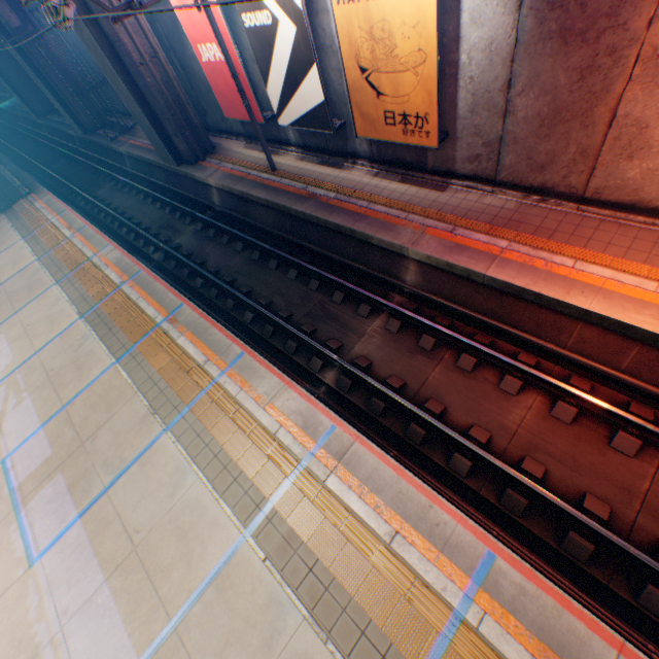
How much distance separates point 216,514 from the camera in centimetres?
589

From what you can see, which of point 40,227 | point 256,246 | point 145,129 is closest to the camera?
point 256,246

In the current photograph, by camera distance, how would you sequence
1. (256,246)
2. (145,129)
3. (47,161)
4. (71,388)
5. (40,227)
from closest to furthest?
(71,388) < (256,246) < (145,129) < (40,227) < (47,161)

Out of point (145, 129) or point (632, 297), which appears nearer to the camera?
point (632, 297)

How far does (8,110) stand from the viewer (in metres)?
38.8

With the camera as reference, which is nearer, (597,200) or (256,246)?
(597,200)

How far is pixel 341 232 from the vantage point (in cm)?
1005

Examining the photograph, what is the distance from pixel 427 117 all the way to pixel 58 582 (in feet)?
39.9

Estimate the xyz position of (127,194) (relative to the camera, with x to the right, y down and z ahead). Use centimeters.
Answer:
(-1130, -756, 1841)

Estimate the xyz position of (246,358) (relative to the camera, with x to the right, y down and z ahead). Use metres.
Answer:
(-1.96, 0.69, 7.80)

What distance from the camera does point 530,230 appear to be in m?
7.73

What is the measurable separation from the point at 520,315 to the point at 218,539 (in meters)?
7.53

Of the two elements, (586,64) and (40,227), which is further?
(40,227)

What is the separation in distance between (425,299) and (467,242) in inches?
69.7

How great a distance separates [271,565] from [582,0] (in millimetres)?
10450

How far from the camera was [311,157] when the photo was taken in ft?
41.3

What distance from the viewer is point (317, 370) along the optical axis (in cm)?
849

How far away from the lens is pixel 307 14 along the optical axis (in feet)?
28.6

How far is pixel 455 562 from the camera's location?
4.67m

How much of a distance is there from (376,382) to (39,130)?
4426 centimetres

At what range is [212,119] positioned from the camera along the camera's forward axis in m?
15.6

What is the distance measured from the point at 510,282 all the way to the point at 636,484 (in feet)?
13.6

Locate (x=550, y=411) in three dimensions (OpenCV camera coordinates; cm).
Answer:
(437, 162, 652)
